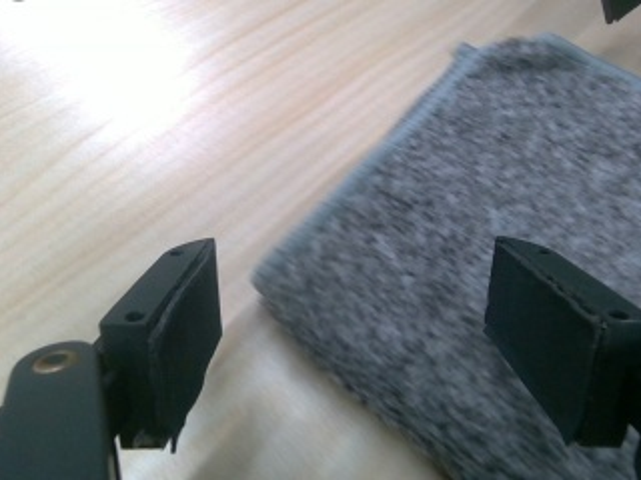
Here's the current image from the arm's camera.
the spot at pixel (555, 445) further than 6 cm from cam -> Yes.
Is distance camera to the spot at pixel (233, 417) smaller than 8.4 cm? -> No.
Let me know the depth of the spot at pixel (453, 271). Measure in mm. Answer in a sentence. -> The distance from the camera to the spot at pixel (453, 271) is 107 mm.
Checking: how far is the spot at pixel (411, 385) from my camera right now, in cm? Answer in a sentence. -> The distance from the camera to the spot at pixel (411, 385) is 10.8 cm.
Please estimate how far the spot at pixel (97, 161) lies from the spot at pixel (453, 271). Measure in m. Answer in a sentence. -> In the real scene, the spot at pixel (97, 161) and the spot at pixel (453, 271) are separated by 0.121 m, point to point.
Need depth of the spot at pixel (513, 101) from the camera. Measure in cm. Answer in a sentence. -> The spot at pixel (513, 101) appears at a camera distance of 16.2 cm.
